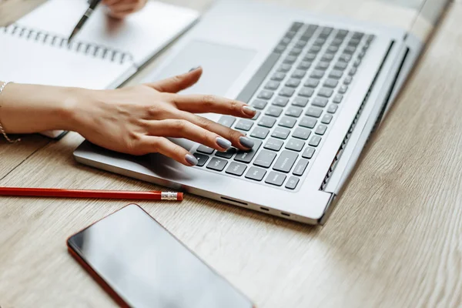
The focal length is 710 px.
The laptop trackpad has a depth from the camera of 80.2 cm.
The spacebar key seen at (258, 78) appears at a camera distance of 77.5 cm.
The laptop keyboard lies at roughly 73.0 cm from the camera.
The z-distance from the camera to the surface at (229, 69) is 79.5 cm.
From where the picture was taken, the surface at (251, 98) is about 74.6 cm away.
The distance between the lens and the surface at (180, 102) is 71.7 cm.
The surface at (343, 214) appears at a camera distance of 63.6 cm.
